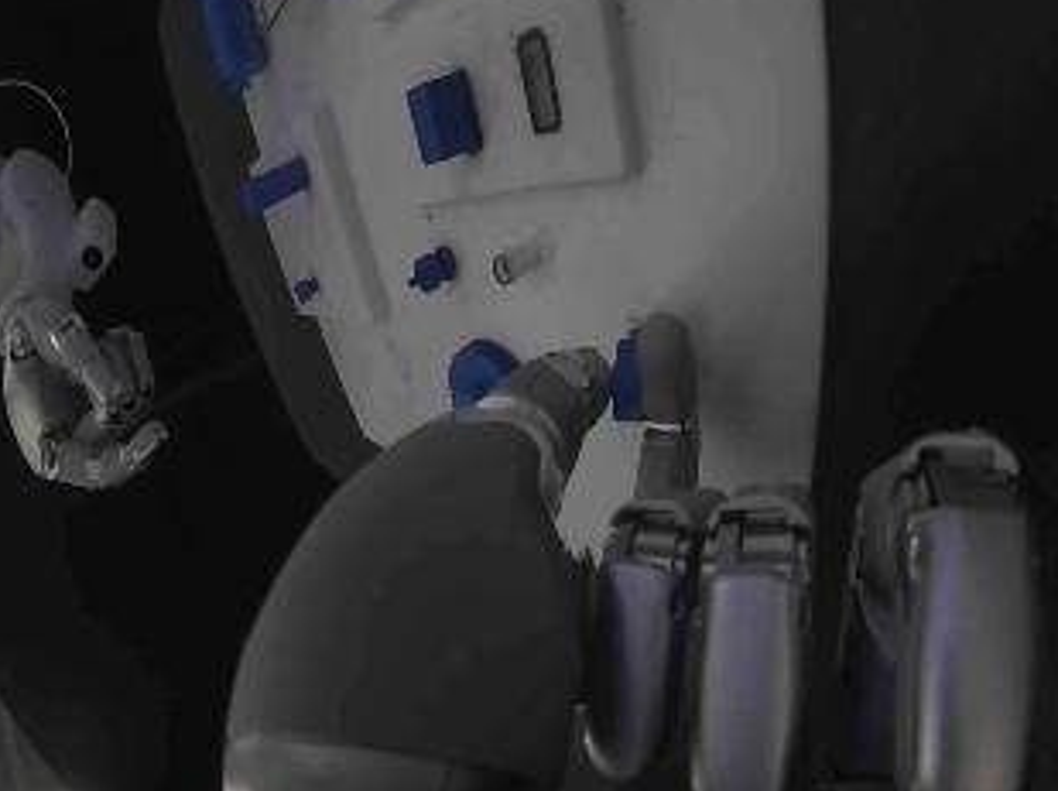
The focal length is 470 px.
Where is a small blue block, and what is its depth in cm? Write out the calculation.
Location: (443, 114)
Edge pixels: (436, 81), (453, 154)
Span in pixels = sqrt((453 - 436)^2 + (154 - 81)^2) = 75 px
Actual span ≈ 2.1 cm
Distance from the camera = focal length * actual span / span in pixels = 470 * 2.1 / 75 = 13.2 cm
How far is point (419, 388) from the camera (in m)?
0.293
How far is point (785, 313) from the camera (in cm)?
11.6
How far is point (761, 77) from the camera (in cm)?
9.0
